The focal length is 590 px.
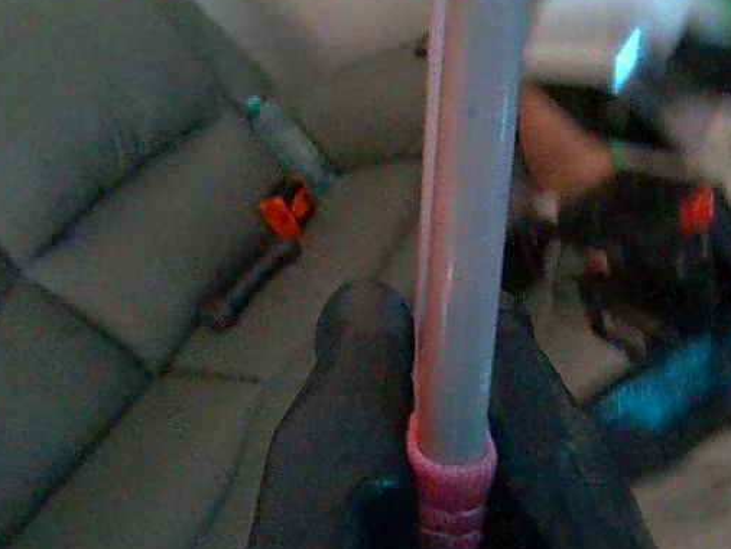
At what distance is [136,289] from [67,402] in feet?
0.639

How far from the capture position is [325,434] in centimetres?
6.3

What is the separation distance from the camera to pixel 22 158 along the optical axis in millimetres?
868

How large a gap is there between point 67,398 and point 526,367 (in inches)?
36.42

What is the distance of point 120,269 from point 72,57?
0.343 meters

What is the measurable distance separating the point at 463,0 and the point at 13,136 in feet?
3.227

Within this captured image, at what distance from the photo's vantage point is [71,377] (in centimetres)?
86.7

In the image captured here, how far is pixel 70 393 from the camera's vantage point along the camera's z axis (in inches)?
33.87

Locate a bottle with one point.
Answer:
[286,145]

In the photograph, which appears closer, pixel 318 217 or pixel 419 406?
pixel 419 406

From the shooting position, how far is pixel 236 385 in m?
0.818

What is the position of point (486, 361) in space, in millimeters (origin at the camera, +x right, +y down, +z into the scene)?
(12, 9, 60)

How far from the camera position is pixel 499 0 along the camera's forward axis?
54mm

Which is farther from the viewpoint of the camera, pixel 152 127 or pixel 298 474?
pixel 152 127

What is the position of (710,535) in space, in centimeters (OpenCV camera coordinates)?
(51.0, 38.7, 84.0)

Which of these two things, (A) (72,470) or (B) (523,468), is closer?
(B) (523,468)

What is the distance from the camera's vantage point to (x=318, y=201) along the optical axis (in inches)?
44.17

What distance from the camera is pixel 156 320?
93.6cm
